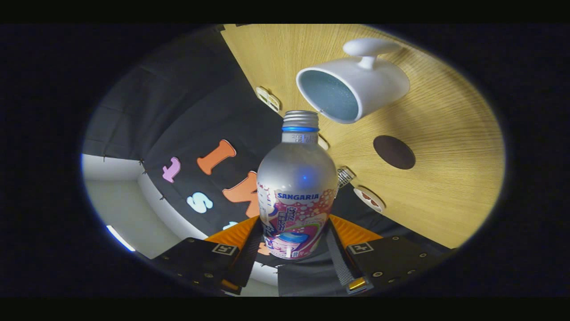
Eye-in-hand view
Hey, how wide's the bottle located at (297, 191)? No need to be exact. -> About 6 cm, judging by the image.
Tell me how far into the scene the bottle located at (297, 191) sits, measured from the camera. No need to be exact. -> It's 9 cm away.
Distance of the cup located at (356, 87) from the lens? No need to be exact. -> The cup located at (356, 87) sits about 8 cm away.
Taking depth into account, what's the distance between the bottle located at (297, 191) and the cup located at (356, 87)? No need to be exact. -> roughly 9 cm
